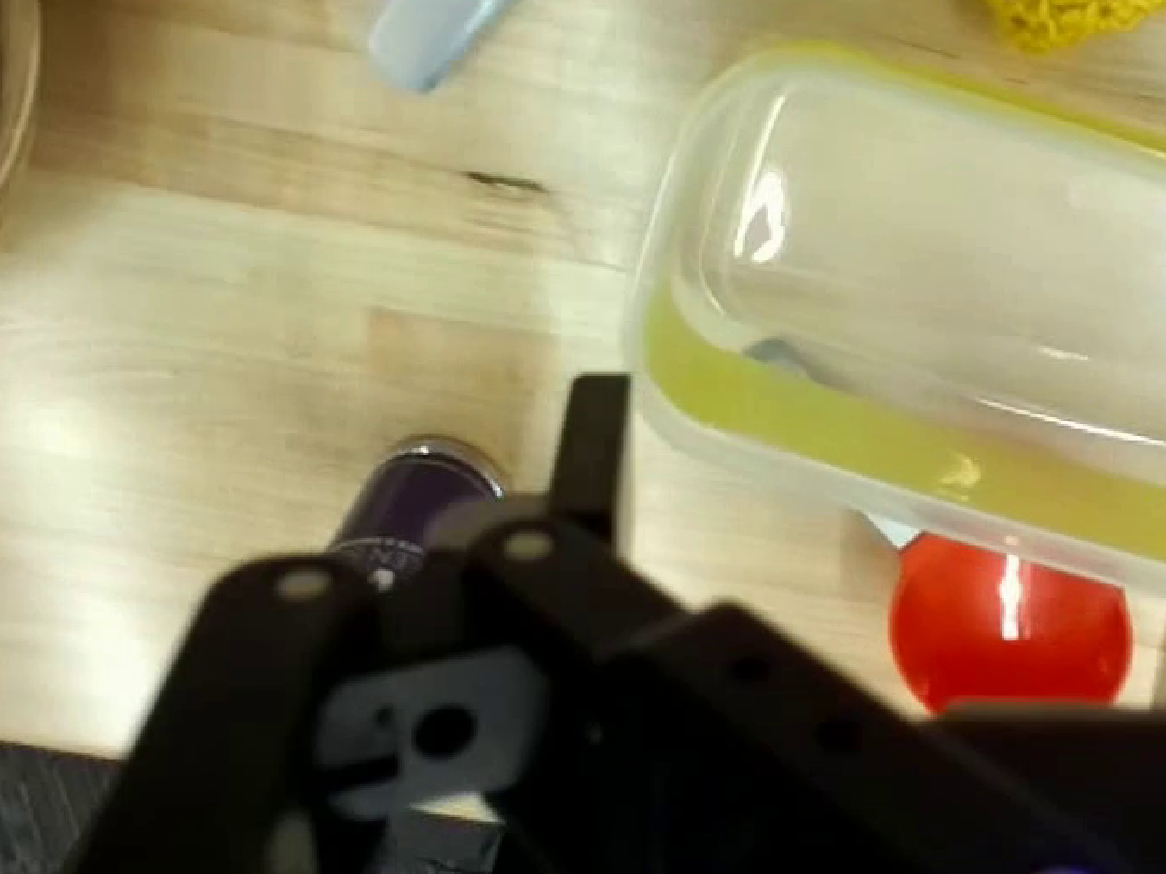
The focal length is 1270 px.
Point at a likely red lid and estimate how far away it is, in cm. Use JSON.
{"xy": [1009, 628], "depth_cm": 38.5}
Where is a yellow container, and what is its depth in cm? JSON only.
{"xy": [1080, 321], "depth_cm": 38.7}
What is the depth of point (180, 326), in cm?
40.1
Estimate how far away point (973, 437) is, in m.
0.39
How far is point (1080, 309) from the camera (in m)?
0.39
